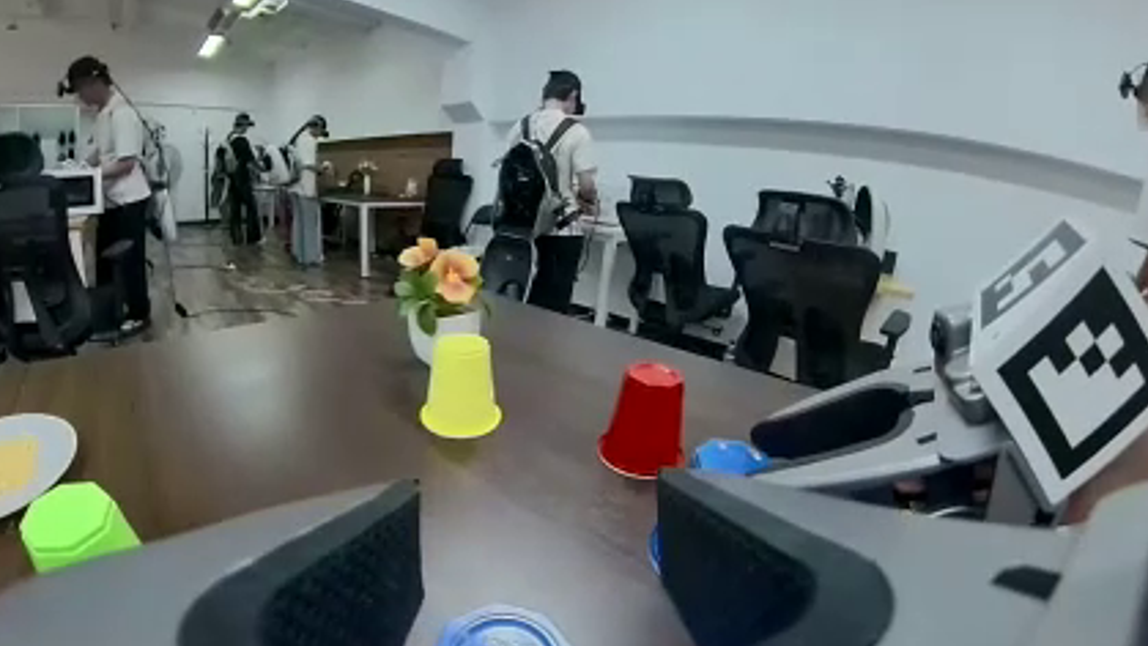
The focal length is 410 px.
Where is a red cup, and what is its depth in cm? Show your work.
Pixel: (645, 442)
Endpoints: (613, 418), (682, 421)
Size in the image = sqrt((682 - 613)^2 + (421 - 418)^2) = 69 px
Real size: about 5.5 cm
Depth = focal length * real size / size in the image = 410 * 5.5 / 69 = 32.7 cm
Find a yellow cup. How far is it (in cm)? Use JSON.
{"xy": [461, 409], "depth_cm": 35.1}
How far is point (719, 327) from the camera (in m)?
2.161
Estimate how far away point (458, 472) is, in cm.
30.3
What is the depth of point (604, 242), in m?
2.461
